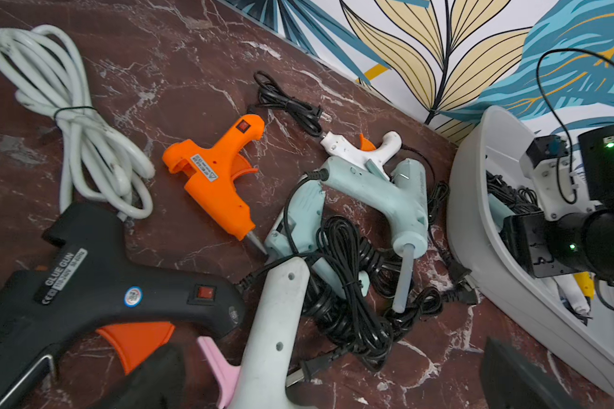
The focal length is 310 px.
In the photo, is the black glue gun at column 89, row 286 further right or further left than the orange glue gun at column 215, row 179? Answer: left
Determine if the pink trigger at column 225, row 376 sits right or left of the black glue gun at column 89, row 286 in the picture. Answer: right
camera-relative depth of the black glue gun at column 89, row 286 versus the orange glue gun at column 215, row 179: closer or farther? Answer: closer
